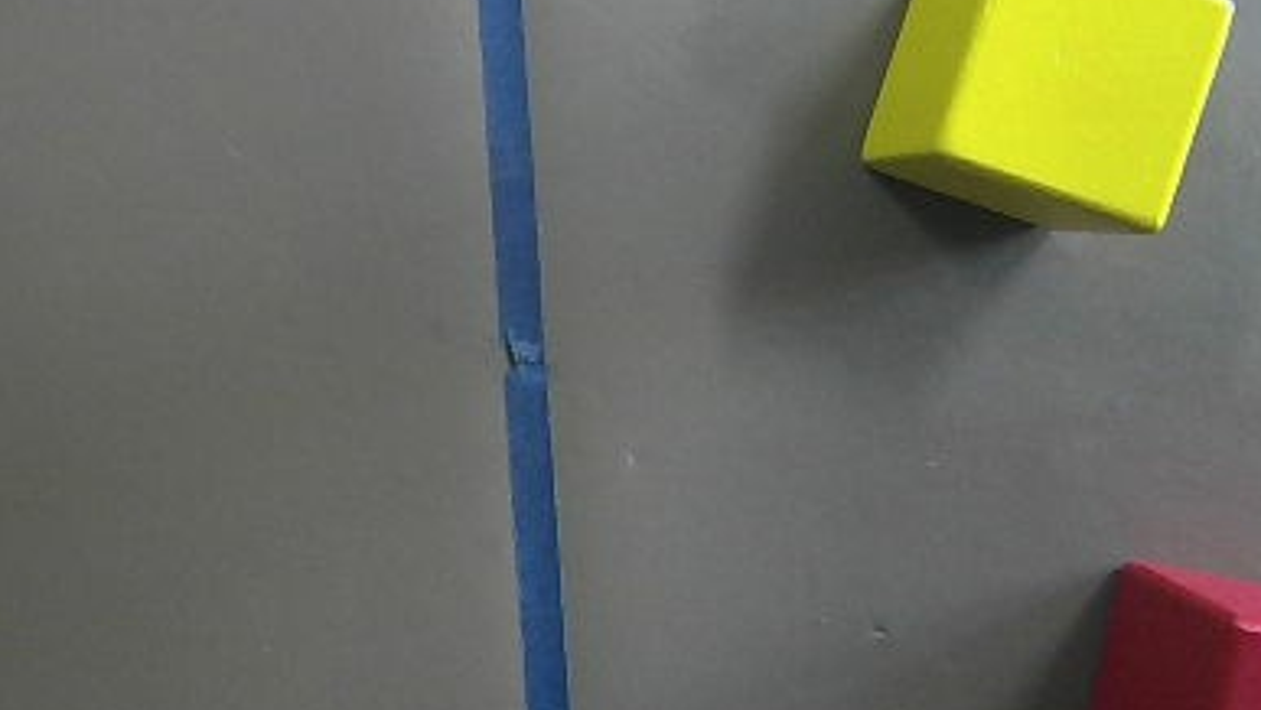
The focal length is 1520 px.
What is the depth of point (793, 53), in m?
0.34
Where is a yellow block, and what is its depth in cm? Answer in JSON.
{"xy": [1054, 63], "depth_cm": 29.7}
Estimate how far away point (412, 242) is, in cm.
34.1
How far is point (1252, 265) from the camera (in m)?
0.35
